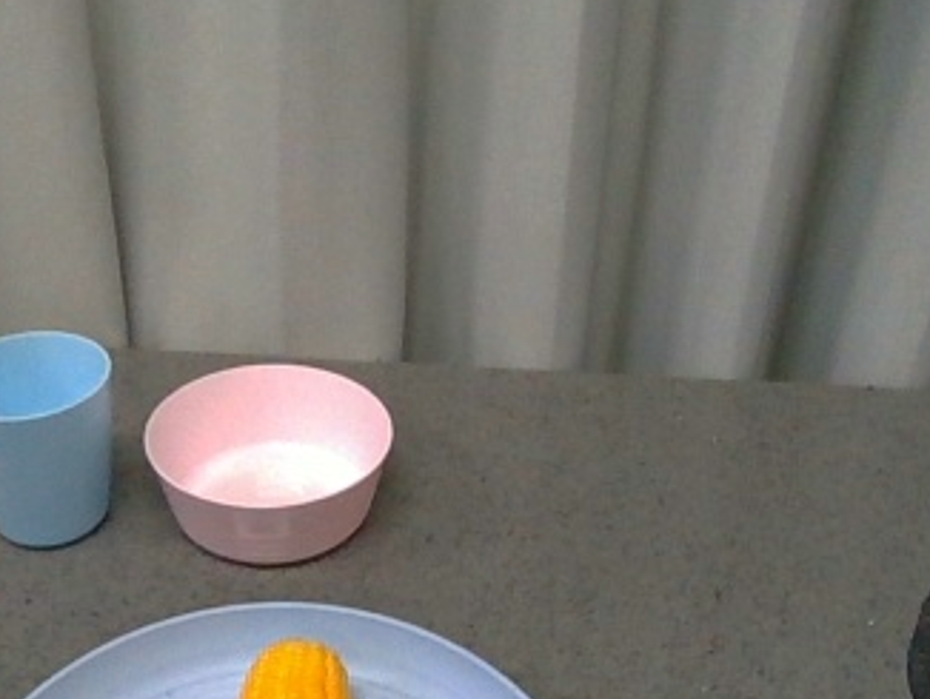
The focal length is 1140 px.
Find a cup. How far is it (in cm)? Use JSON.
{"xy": [4, 395], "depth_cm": 56.3}
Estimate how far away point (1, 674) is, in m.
0.479
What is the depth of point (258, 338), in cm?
70.5
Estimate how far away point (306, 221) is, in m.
0.648
